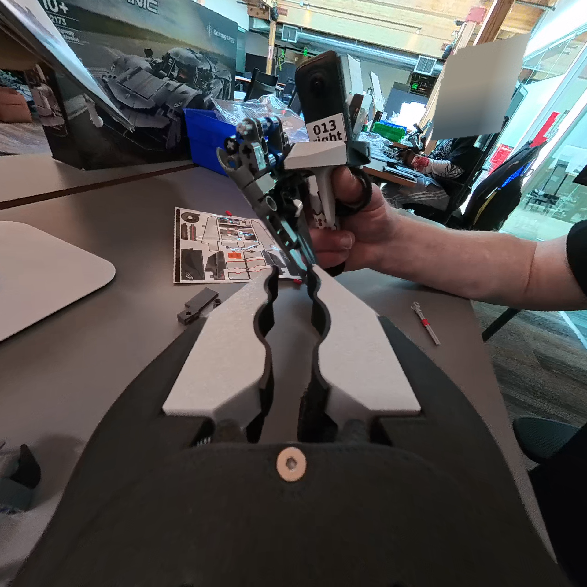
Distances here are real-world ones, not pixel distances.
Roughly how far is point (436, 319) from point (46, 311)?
39.3 centimetres

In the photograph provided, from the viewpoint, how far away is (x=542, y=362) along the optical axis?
1.485m

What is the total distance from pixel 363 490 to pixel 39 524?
16.7 centimetres

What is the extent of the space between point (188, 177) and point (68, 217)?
0.803 ft

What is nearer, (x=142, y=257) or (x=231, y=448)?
(x=231, y=448)

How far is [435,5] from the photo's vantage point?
4.588 meters

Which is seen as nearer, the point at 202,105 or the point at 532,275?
the point at 532,275

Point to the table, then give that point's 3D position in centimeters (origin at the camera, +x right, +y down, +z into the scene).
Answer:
[127,334], at (-13.7, 3.3, 20.3)

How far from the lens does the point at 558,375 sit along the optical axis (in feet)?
4.660

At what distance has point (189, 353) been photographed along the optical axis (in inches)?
3.09

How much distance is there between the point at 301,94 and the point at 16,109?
4224 millimetres

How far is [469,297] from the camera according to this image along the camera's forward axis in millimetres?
354

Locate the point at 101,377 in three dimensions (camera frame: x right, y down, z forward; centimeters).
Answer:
(-13.5, 5.9, 17.2)

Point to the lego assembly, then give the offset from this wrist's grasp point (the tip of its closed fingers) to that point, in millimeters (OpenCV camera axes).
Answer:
(263,190), offset (-14, -32, -37)

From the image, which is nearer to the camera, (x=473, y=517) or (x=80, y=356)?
(x=473, y=517)

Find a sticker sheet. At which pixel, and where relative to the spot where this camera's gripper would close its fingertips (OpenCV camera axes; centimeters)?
[222, 251], offset (-9.1, -3.8, 16.3)

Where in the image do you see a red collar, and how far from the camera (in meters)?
(425, 322), 0.287 meters

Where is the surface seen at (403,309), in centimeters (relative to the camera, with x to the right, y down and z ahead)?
(13.9, 2.0, 31.0)

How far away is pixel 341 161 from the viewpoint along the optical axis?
0.573 ft

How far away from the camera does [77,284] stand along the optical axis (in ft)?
0.744

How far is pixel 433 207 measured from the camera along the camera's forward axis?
180.9 centimetres
